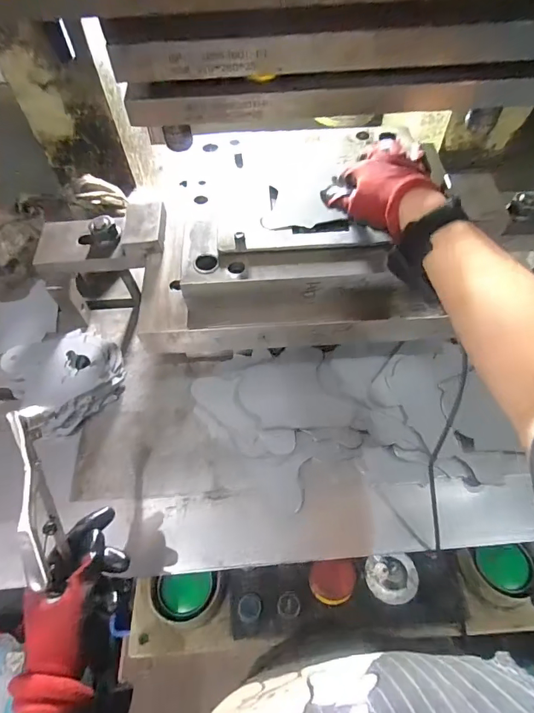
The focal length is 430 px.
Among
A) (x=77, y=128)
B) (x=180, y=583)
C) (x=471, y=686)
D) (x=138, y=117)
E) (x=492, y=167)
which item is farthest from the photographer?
(x=492, y=167)

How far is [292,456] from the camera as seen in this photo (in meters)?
0.558

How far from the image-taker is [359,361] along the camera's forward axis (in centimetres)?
60.9

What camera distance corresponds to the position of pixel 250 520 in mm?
533

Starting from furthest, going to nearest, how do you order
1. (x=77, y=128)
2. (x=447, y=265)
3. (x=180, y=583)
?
(x=77, y=128), (x=180, y=583), (x=447, y=265)

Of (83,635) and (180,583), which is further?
(180,583)

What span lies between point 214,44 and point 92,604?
45.9 cm

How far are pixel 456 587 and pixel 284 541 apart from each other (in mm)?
243

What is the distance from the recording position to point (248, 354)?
64.3 cm

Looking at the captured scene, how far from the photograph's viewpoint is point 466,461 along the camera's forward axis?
54.8 cm

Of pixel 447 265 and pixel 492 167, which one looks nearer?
pixel 447 265

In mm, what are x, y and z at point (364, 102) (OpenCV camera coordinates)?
(192, -499, 837)

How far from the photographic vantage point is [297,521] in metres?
0.535

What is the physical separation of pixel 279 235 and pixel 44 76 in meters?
0.534

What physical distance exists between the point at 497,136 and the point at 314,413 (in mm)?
686

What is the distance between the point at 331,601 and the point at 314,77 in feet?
1.888

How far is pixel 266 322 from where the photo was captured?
523mm

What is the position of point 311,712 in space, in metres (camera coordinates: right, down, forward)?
(0.027, 0.215, 0.258)

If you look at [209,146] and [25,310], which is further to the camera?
[25,310]

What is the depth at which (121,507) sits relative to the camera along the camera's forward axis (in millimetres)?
547

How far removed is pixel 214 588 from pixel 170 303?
0.364m

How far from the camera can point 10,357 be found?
62.1cm

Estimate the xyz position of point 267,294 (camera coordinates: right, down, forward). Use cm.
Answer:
(0.0, -7.2, 49.7)
